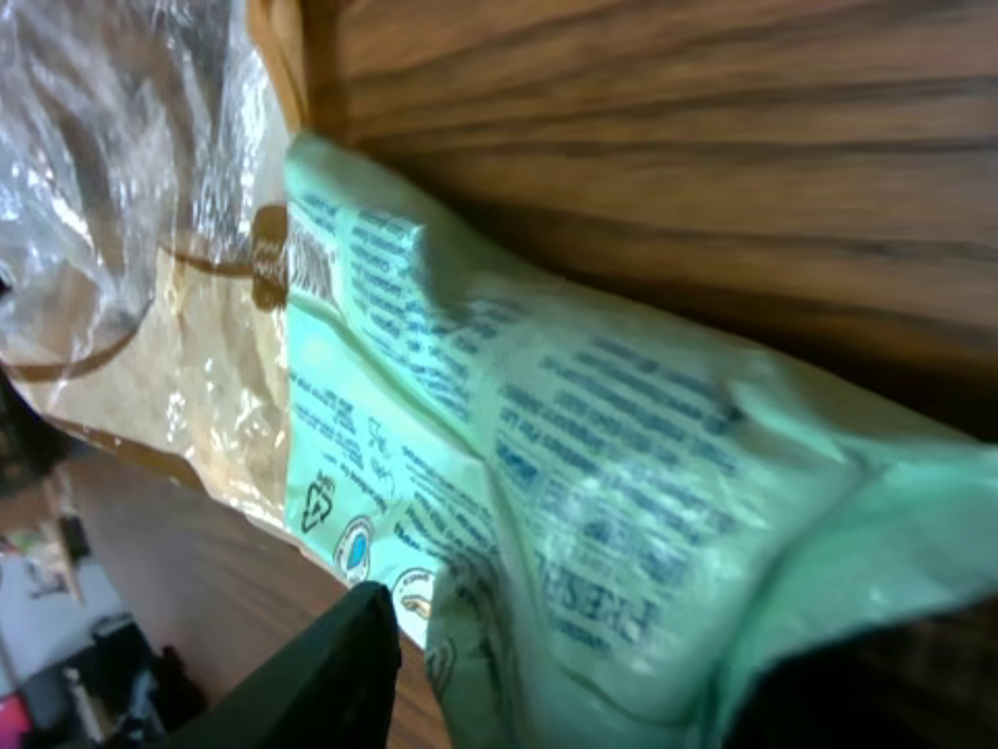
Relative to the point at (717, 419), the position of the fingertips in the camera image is lower.
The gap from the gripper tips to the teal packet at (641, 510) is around 1.3 in.
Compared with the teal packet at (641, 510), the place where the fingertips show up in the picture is lower.
